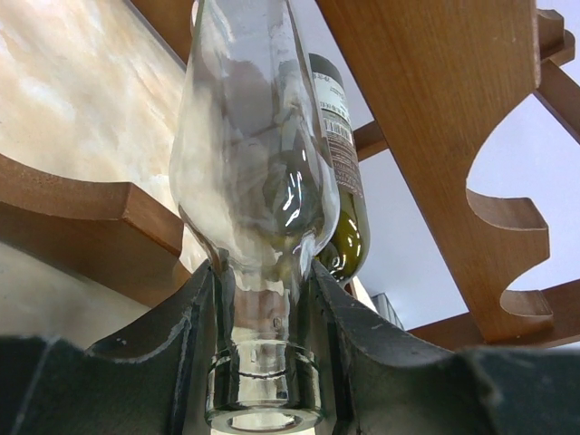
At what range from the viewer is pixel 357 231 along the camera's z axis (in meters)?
0.27

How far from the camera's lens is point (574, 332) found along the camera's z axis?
0.741 ft

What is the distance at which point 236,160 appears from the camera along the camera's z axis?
116 mm

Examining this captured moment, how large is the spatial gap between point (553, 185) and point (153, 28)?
0.54m

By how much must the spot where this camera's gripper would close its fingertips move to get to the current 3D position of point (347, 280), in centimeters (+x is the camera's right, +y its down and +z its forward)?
(4.7, 2.2, 11.0)

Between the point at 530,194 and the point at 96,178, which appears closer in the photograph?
the point at 96,178

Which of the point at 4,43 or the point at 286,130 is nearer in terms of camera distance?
the point at 286,130

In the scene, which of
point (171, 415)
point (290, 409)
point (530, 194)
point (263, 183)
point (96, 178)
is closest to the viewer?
point (171, 415)

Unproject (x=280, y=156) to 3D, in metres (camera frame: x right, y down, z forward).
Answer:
(-0.003, -0.018, 0.115)

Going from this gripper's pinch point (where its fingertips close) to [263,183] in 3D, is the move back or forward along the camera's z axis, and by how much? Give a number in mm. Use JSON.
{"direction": "back", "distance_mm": 35}

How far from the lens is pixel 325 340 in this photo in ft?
0.32

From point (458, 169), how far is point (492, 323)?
5.27 inches

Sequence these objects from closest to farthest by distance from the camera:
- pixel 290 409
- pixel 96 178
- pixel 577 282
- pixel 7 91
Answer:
pixel 290 409
pixel 7 91
pixel 96 178
pixel 577 282

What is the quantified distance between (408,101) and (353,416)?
0.231 ft

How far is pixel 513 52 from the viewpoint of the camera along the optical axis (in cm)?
8.8

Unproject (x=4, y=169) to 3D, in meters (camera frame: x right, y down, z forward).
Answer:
(-0.081, -0.014, 0.105)

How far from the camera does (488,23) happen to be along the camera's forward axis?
0.08 metres

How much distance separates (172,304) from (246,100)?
0.06 metres

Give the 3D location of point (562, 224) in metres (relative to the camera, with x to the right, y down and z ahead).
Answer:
(0.381, 0.009, 0.572)

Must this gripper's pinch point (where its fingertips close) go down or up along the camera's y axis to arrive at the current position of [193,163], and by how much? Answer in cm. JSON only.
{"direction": "up", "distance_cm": 3.6}

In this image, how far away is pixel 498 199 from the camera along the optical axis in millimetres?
153

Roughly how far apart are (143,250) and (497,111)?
0.11 meters

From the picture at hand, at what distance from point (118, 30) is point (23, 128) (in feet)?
0.40

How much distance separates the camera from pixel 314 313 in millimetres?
116

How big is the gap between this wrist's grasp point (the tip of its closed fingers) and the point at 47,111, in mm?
111

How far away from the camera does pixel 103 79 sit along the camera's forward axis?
0.20 meters

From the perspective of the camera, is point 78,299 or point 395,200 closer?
point 78,299
